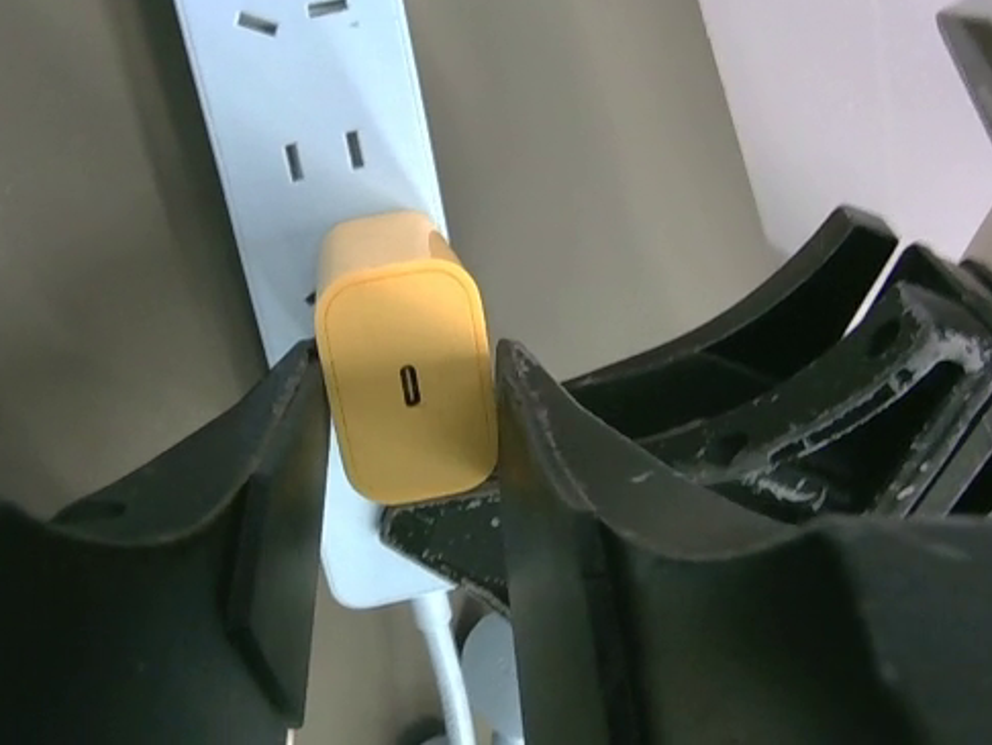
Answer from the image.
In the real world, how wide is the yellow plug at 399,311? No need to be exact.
3 centimetres.

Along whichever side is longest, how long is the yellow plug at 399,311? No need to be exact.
5 centimetres.

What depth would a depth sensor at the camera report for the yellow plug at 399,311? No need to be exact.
13 centimetres.

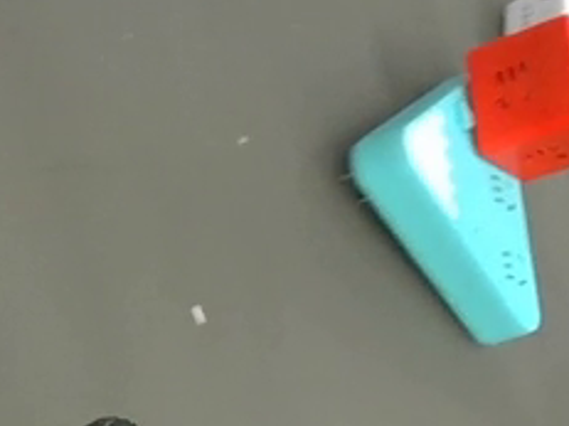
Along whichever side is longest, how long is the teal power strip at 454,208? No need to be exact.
13 centimetres.

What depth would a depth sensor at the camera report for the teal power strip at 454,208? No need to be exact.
46 centimetres.

